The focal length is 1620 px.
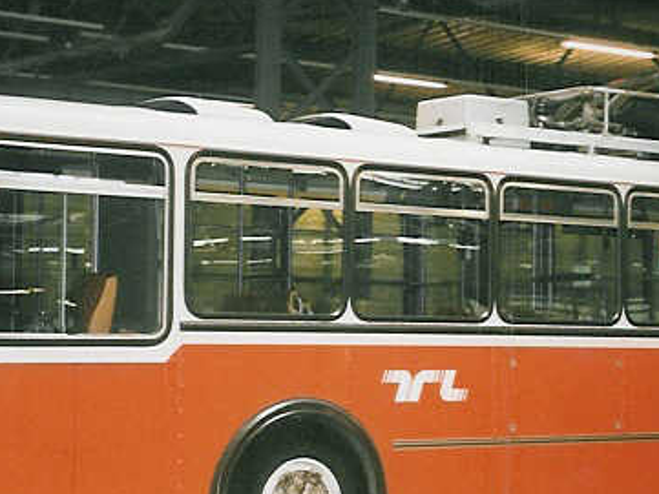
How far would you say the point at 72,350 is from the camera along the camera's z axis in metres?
9.96

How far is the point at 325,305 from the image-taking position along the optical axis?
1111cm

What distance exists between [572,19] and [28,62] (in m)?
8.08

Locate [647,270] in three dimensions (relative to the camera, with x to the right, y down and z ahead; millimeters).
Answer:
(2522, 189, 12791)

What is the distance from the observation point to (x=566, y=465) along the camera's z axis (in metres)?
12.3

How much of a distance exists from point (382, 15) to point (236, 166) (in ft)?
39.8

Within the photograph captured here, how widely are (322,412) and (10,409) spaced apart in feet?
7.43

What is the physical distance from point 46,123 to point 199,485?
2.49m

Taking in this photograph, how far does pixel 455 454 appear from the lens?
38.3ft

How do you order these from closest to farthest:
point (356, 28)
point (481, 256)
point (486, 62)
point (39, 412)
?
point (39, 412) → point (481, 256) → point (356, 28) → point (486, 62)

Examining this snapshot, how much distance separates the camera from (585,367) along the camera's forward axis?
488 inches

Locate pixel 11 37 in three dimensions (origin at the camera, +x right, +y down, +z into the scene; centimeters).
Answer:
(-452, -300, 2349)

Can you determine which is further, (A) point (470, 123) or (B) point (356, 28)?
(B) point (356, 28)

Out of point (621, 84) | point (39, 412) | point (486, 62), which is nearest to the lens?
point (39, 412)

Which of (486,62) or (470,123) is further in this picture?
(486,62)

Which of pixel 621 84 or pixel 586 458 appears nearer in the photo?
pixel 586 458

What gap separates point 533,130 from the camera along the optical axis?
1246cm

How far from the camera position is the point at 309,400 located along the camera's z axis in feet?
35.9

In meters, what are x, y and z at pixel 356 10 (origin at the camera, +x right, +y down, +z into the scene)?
(0.33, -2.81, 19.24)

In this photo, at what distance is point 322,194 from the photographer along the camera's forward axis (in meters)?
11.1

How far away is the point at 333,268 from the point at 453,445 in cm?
163

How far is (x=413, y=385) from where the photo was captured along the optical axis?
11.5 meters

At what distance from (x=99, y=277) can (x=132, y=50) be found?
13431mm
